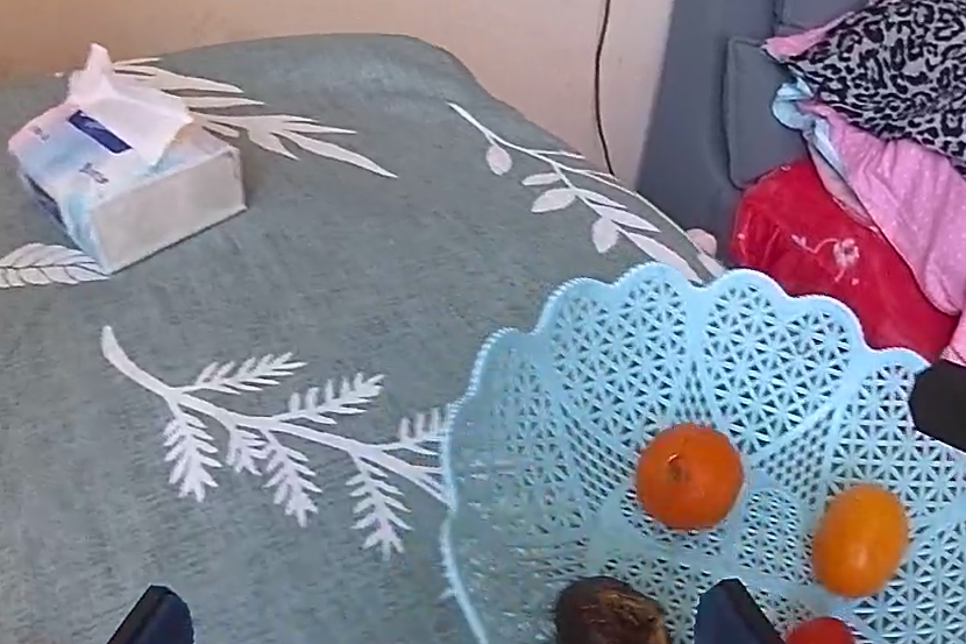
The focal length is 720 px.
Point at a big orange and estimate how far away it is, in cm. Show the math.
Location: (686, 465)
Opposite edges: (664, 524), (712, 429)
Apparent size = √((712 − 664)² + (524 − 429)²) = 106 px
True size ≈ 3.8 cm
Depth = focal length × true size / apparent size = 720 × 3.8 / 106 = 25.8 cm
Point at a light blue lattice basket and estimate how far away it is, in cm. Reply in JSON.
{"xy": [563, 402], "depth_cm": 26.5}
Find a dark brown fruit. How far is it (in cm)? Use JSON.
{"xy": [609, 628], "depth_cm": 19.8}
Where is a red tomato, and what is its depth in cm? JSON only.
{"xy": [822, 638], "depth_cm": 20.4}
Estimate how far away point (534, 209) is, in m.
0.402
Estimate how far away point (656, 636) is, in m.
0.199
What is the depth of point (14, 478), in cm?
24.6
